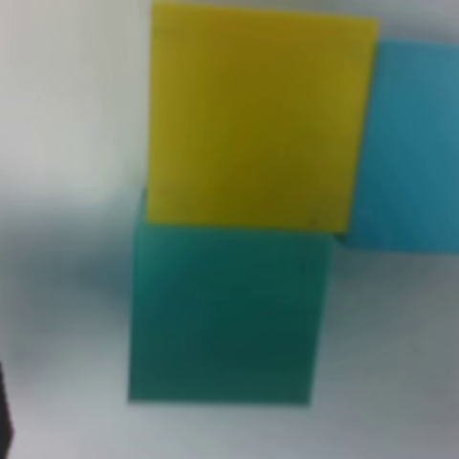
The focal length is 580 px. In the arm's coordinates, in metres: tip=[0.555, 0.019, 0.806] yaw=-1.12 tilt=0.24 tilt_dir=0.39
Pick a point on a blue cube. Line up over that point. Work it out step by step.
Blue cube: at (438, 143)
Spot straight below the gripper: (226, 364)
Offset right in the image: about 0.042 m
Offset up in the image: about 0.047 m
Image right, in the arm's axes = (cos(yaw), sin(yaw)) = (cos(-1.12), sin(-1.12)) = (0.436, -0.900)
Image up, in the arm's axes = (-sin(yaw), cos(yaw)) = (0.900, 0.436)
Move = offset right * image right + offset up * image up = 0.042 * (0.436, -0.900) + 0.047 * (0.900, 0.436) = (0.061, -0.017) m
New position = tip + move = (0.555, 0.019) + (0.061, -0.017) = (0.616, 0.002) m
Length of the move = sqrt(0.061^2 + (-0.017)^2) = 0.063 m
Lined up before moving (within 0.02 m)? 0.063 >= 0.02, so no
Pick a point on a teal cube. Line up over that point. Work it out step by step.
Teal cube: at (229, 311)
Spot straight below the gripper: (226, 364)
Offset right in the image: about 0.000 m
Offset up in the image: about 0.012 m
Image right, in the arm's axes = (cos(yaw), sin(yaw)) = (cos(-1.12), sin(-1.12)) = (0.436, -0.900)
Image up, in the arm's axes = (-sin(yaw), cos(yaw)) = (0.900, 0.436)
Move = offset right * image right + offset up * image up = 0.000 * (0.436, -0.900) + 0.012 * (0.900, 0.436) = (0.011, 0.005) m
New position = tip + move = (0.555, 0.019) + (0.011, 0.005) = (0.566, 0.024) m
Length of the move = sqrt(0.011^2 + 0.005^2) = 0.012 m
Lined up before moving (within 0.02 m)? 0.012 < 0.02, so yes
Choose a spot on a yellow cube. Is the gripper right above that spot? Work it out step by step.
Yellow cube: at (257, 116)
Spot straight below the gripper: (226, 364)
Offset right in the image: about 0.004 m
Offset up in the image: about 0.052 m
Image right, in the arm's axes = (cos(yaw), sin(yaw)) = (cos(-1.12), sin(-1.12)) = (0.436, -0.900)
Image up, in the arm's axes = (-sin(yaw), cos(yaw)) = (0.900, 0.436)
Move = offset right * image right + offset up * image up = 0.004 * (0.436, -0.900) + 0.052 * (0.900, 0.436) = (0.049, 0.019) m
New position = tip + move = (0.555, 0.019) + (0.049, 0.019) = (0.604, 0.038) m
Length of the move = sqrt(0.049^2 + 0.019^2) = 0.053 m
Lined up (within 0.02 m)? 0.053 >= 0.02, so no
